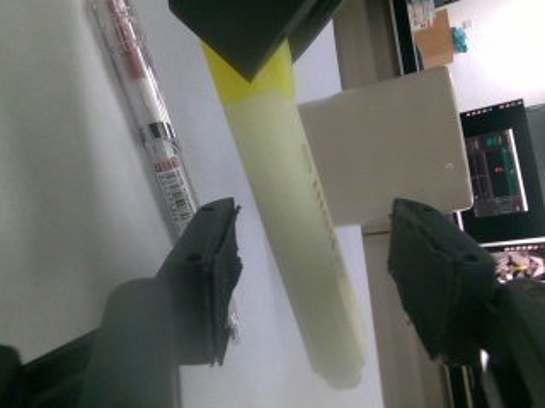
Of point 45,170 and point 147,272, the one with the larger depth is point 147,272.
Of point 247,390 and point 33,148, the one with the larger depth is point 247,390.
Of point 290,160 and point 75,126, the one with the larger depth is point 75,126.
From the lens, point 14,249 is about 0.091 m away.
